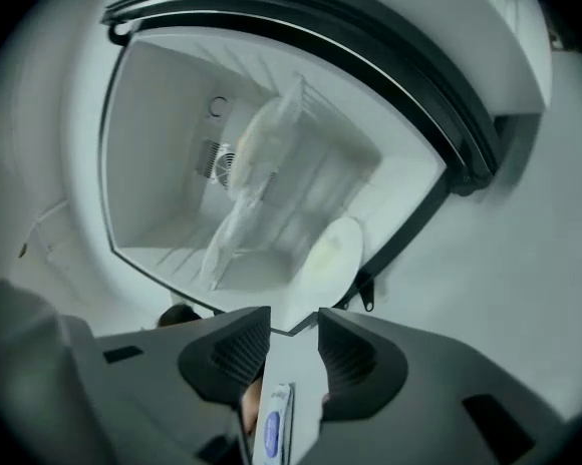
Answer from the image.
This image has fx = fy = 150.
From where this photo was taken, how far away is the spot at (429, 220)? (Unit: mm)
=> It's roughly 161 mm from the lens.
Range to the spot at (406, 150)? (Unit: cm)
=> The camera is 14.1 cm from the spot at (406, 150).
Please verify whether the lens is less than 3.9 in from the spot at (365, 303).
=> No.
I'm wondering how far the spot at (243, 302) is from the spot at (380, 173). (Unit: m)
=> Best guess: 0.347 m.
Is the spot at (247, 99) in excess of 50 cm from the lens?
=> No.
